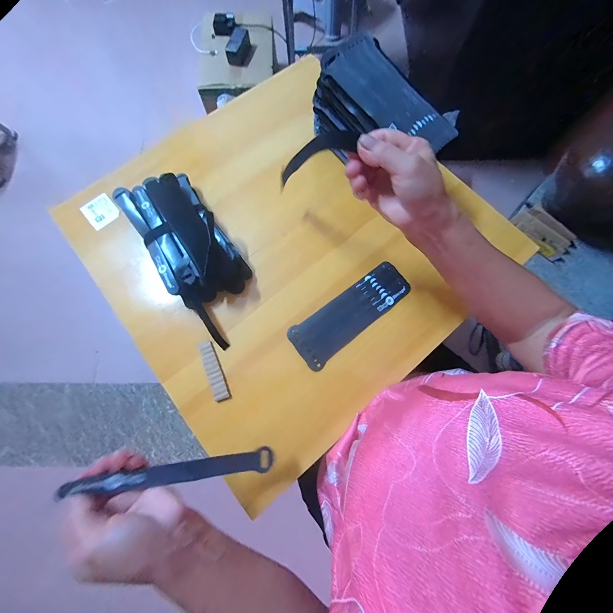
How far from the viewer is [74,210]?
45.2cm

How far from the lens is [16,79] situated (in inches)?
61.51

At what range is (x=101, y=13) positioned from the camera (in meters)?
1.59

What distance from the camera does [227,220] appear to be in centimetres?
44.9

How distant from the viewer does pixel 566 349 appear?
0.26 metres

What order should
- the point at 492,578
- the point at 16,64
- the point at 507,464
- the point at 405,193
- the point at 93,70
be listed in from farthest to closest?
the point at 93,70 → the point at 16,64 → the point at 405,193 → the point at 507,464 → the point at 492,578

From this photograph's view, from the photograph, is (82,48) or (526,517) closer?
(526,517)

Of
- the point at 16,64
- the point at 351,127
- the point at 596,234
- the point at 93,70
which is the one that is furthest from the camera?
the point at 93,70

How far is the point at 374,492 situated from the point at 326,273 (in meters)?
0.30

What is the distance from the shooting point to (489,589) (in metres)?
0.14

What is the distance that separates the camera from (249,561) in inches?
10.59

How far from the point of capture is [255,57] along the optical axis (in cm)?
102.3

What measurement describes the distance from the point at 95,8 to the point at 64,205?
2.16 metres

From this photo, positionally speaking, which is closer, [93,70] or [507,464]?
[507,464]

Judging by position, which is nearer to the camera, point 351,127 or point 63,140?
point 351,127

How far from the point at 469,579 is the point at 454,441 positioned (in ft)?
0.29

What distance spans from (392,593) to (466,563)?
0.05 metres

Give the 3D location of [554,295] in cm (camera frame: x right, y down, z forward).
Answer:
(28.0, -1.2, 29.6)

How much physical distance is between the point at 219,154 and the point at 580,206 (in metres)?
1.11

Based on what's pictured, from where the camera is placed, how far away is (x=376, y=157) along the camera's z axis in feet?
0.84

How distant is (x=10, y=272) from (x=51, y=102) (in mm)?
1500

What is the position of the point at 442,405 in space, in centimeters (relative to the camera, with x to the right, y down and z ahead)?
(12.7, 9.3, 24.4)

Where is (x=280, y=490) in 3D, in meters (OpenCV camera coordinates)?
(-0.034, 0.241, 0.342)
